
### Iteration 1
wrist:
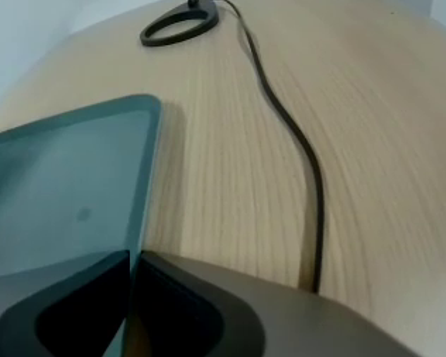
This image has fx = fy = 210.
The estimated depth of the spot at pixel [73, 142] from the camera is 160 mm.

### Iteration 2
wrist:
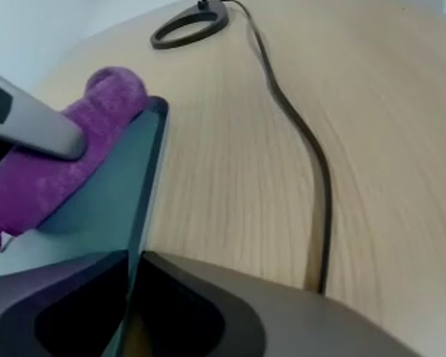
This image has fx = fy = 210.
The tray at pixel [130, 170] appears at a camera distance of 143 mm.
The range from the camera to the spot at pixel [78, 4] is 544 mm.
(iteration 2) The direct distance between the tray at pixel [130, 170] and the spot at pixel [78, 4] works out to 929 mm.

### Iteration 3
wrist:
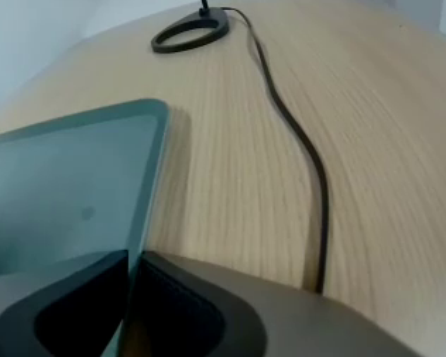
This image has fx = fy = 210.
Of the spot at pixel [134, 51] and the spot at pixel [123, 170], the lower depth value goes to the spot at pixel [123, 170].
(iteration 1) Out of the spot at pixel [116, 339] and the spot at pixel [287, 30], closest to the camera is the spot at pixel [116, 339].
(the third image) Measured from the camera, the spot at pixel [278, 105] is 171 mm away.
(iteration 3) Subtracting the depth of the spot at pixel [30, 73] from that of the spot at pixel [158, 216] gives -607 mm.
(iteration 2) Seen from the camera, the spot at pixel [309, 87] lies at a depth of 167 mm.
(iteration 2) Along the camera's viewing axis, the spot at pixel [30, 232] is 115 mm out.
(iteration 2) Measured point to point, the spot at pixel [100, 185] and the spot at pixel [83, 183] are 17 mm apart.
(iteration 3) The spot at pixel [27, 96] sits 323 mm from the camera.
